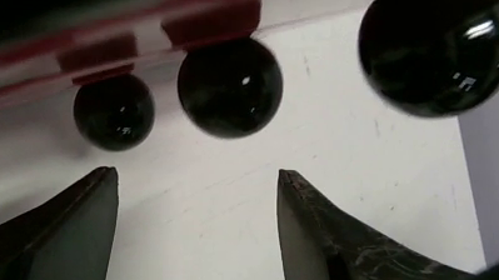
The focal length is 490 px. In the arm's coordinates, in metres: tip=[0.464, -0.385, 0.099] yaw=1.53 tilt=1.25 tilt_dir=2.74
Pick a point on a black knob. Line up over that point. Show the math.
Black knob: pixel (438, 39)
Spot straight below the gripper: (61, 192)
Gap right in the image ≈ -0.016 m, after correcting for the viewing angle (in raw pixels, the point is right of the landing spot)
Gap up in the image ≈ 0.019 m
Image right, in the arm's axes = (cos(yaw), sin(yaw)) = (cos(1.53), sin(1.53)) = (0.041, 0.999)
Image up, in the arm's axes = (-sin(yaw), cos(yaw)) = (-0.999, 0.041)
Move = gap right × image right + gap up × image up = -0.016 × (0.041, 0.999) + 0.019 × (-0.999, 0.041) = (-0.020, -0.015) m
Target = tip + move = (0.464, -0.385) + (-0.020, -0.015) = (0.444, -0.400) m
Length of the move = √((-0.020)² + (-0.015)²) = 0.025 m
Lined up already (within 0.02 m)? 0.025 ≥ 0.02, so no
